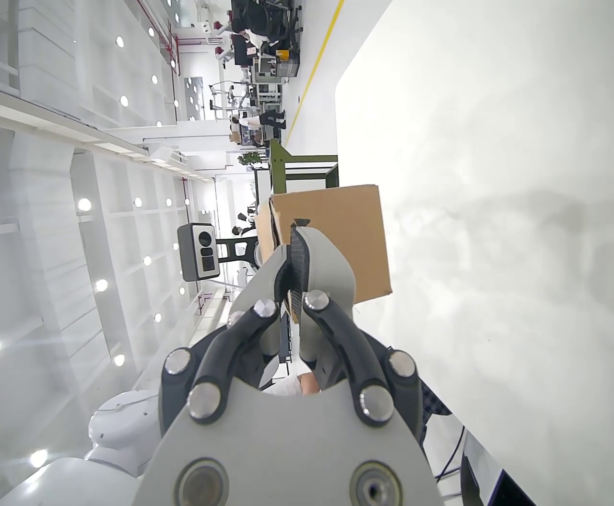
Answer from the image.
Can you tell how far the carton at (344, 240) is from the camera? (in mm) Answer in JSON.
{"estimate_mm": 161}
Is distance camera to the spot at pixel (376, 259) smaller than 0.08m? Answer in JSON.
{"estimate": false}
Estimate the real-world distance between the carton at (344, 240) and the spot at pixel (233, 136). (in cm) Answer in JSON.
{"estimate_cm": 597}
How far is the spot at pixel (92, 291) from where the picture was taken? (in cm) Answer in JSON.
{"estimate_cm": 406}
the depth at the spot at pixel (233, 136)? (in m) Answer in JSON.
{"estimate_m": 5.28}
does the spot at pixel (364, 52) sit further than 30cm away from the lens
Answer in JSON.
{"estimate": true}
